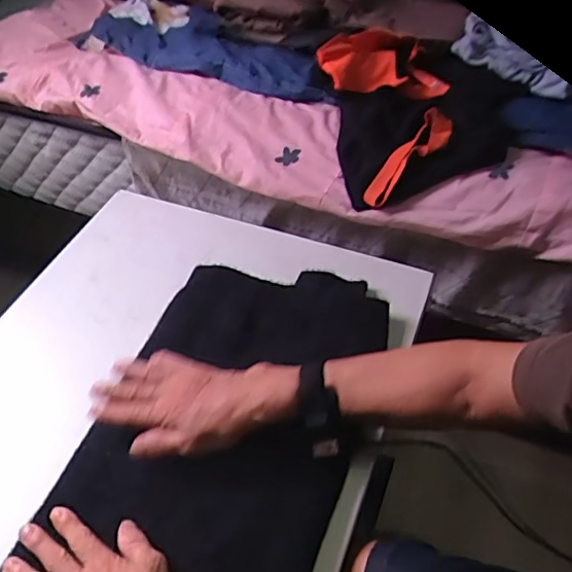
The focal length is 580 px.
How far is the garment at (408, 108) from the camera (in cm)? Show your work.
Opposite edges: (334, 89), (527, 89)
Actual size ~ 27.4 cm
Size in the image = 527 - 334 = 193 px
Depth = focal length * actual size / size in the image = 580 * 27.4 / 193 = 82.3 cm
